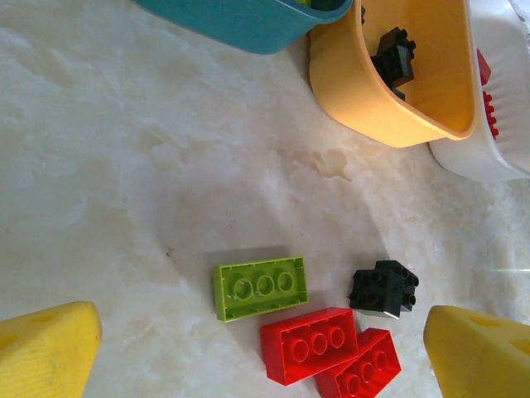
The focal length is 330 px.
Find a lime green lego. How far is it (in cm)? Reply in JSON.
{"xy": [249, 289], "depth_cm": 19.5}
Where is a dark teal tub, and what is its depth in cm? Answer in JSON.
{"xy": [260, 26], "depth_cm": 20.5}
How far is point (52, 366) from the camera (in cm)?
7.5
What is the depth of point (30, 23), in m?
0.17
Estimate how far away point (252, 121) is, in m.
0.24
